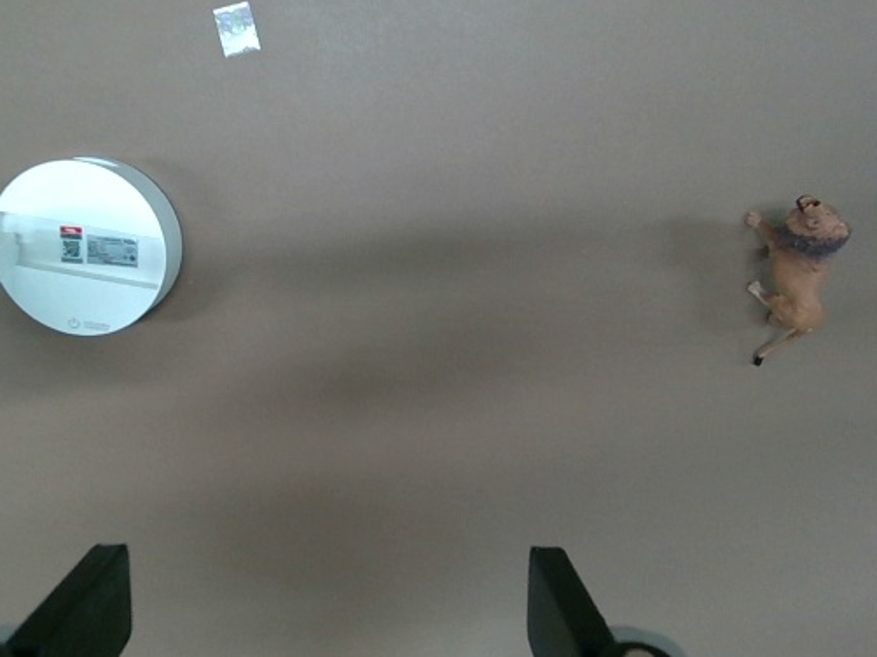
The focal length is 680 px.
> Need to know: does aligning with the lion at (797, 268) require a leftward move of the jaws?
No.
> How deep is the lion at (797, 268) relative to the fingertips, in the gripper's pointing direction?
Roughly 266 millimeters.
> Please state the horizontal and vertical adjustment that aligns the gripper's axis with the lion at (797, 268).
277 millimeters right, 63 millimeters up.
